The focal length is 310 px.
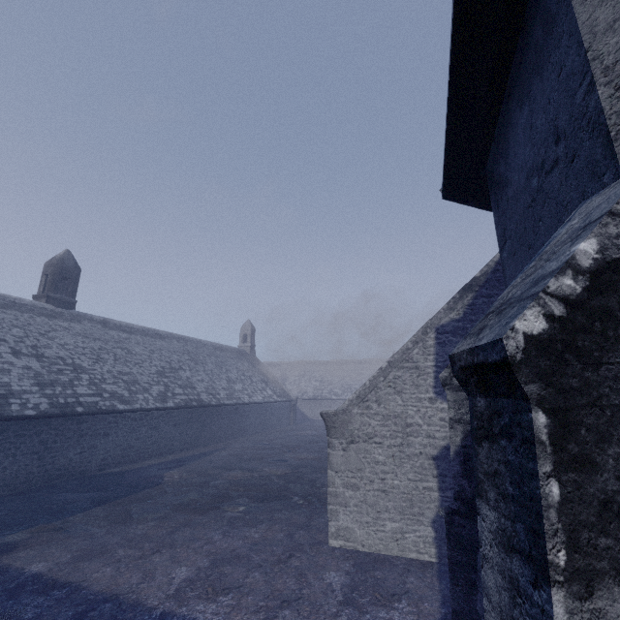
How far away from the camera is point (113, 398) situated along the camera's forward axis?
1669cm

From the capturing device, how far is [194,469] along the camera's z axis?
51.9ft

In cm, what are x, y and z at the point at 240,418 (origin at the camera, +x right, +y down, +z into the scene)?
(-602, 948, 2695)

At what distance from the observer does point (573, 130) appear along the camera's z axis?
233 centimetres

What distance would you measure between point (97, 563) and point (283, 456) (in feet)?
41.4

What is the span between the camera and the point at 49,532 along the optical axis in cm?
872

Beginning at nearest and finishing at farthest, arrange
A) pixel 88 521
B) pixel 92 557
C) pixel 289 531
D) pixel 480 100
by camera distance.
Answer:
1. pixel 480 100
2. pixel 92 557
3. pixel 289 531
4. pixel 88 521

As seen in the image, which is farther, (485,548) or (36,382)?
(36,382)

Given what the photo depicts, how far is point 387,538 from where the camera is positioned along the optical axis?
765 cm

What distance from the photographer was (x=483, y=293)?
27.5ft

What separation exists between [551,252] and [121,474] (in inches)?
732

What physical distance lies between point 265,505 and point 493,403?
11482 mm

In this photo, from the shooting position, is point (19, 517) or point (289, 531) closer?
point (289, 531)

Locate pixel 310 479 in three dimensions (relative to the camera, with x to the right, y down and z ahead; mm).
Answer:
(22, 7698, 14117)

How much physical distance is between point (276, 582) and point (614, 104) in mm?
8683

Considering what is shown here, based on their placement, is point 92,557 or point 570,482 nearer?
point 570,482

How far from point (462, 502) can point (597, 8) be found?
5.12m

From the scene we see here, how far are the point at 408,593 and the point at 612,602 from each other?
679 centimetres

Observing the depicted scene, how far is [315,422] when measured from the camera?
3962 centimetres

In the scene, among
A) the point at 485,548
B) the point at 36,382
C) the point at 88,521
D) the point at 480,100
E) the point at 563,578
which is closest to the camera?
the point at 563,578

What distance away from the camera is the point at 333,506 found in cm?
817

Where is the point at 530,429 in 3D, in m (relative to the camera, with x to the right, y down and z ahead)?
(0.93, 0.50, 1.31)

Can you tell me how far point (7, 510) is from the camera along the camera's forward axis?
33.9 ft
